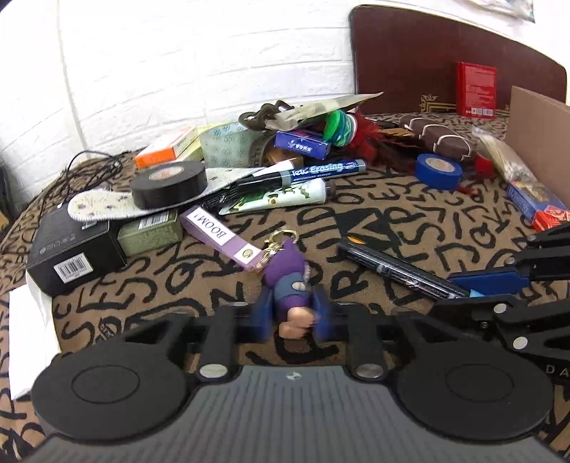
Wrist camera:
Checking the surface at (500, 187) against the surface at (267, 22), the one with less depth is the surface at (500, 187).
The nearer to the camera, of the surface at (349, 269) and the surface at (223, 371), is the surface at (223, 371).
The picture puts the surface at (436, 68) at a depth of 38.9 centimetres.
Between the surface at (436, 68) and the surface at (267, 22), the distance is 33.1 centimetres.
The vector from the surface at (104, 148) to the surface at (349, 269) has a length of 54.6 centimetres.
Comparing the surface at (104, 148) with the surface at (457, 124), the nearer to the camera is the surface at (457, 124).
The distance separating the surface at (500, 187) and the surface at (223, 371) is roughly 29.4 centimetres.
